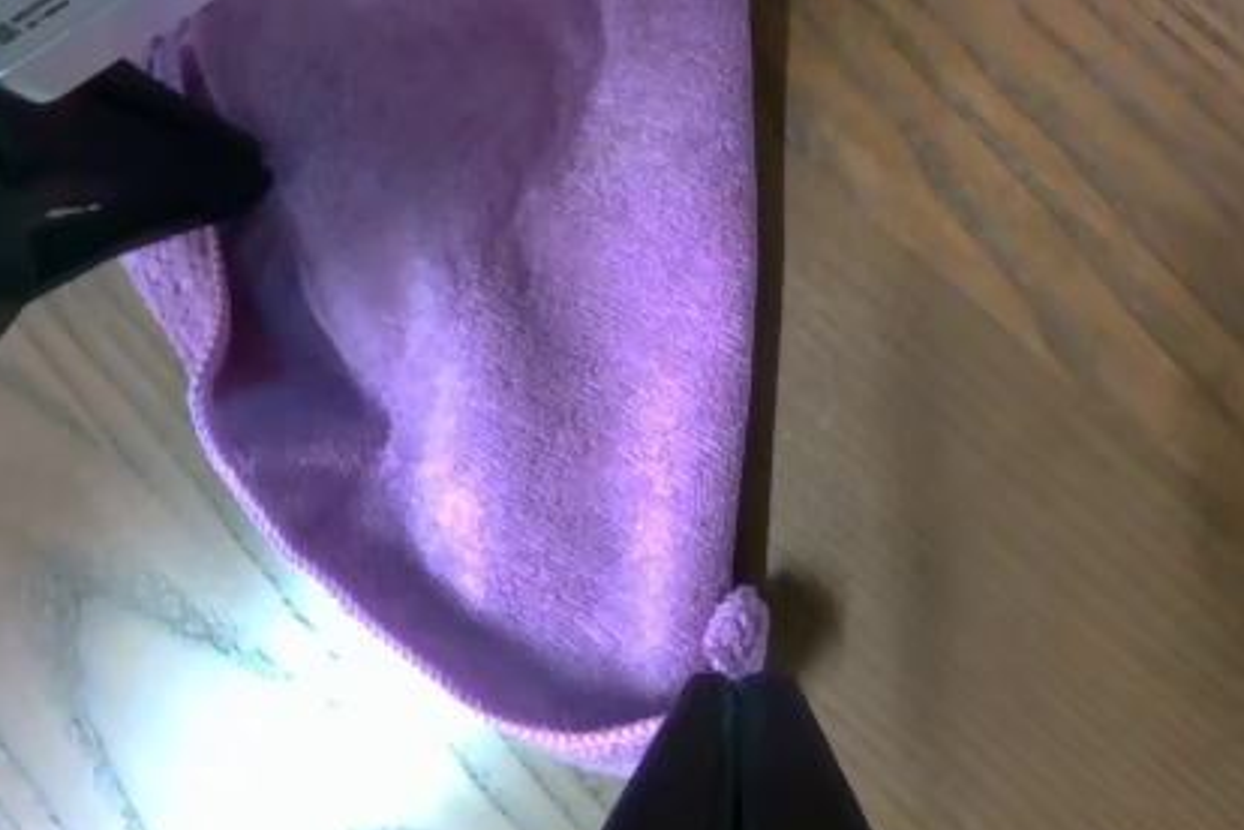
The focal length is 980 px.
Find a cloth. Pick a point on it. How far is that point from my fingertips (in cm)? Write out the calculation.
Where the fingertips would meet: pixel (731, 748), depth ≈ 9.5 cm
Cloth: pixel (503, 305), depth ≈ 23.3 cm
Forward = object depth - fingertip depth = 23.3 - 9.5 = 13.8 cm
Right of the fingertips ≈ -5.5 cm
Down from the fingertips ≈ -5.5 cm
Straight-line distance = √(forward² + right² + down²) = √(13.8² + (-5.5)² + (-5.5)²) = 15.8 cm
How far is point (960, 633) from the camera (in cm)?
23.7
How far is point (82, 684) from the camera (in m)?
0.261
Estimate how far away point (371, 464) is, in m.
0.239
